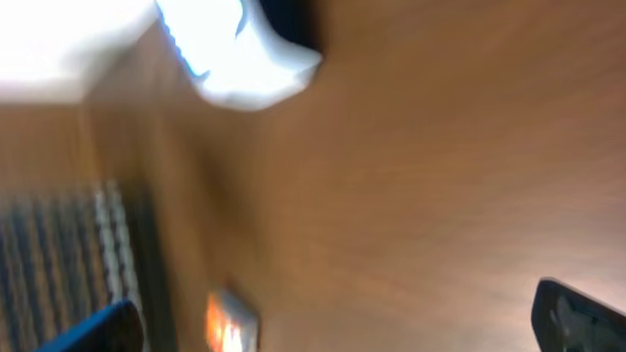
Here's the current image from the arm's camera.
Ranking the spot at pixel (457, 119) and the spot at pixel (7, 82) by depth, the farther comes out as the spot at pixel (7, 82).
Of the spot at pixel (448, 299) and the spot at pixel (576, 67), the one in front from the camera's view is the spot at pixel (576, 67).
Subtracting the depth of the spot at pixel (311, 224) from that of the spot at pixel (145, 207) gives 30 cm.
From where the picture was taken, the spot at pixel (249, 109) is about 39 cm away.
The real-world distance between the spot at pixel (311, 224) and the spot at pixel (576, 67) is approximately 22 cm.
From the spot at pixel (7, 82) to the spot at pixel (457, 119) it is 93 cm.
